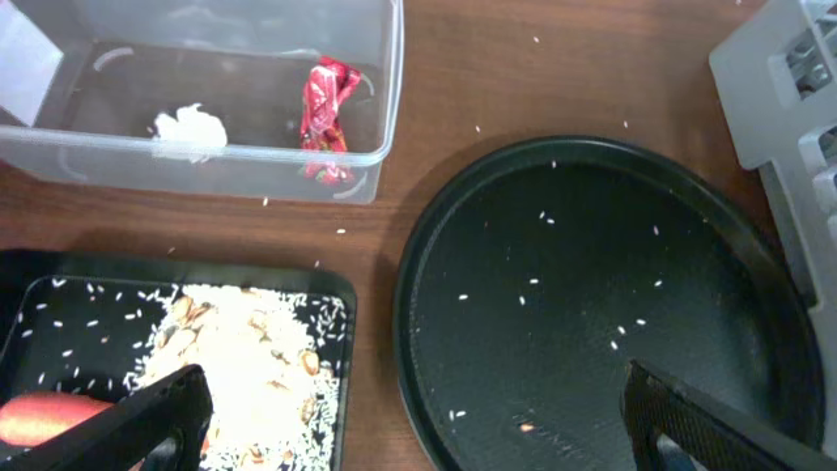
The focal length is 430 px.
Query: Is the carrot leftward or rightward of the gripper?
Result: left
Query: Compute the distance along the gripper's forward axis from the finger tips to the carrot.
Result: around 0.122 metres
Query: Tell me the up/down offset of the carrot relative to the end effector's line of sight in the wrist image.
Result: down by 0.151 metres
